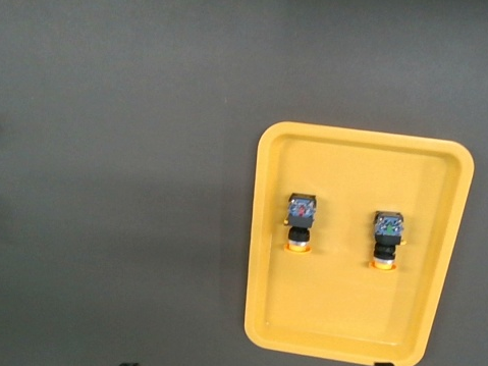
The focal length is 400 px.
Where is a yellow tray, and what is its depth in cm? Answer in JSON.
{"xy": [319, 303], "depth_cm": 58.9}
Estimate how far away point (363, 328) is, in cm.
59.4
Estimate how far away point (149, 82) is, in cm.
51.5
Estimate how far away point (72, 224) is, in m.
0.602
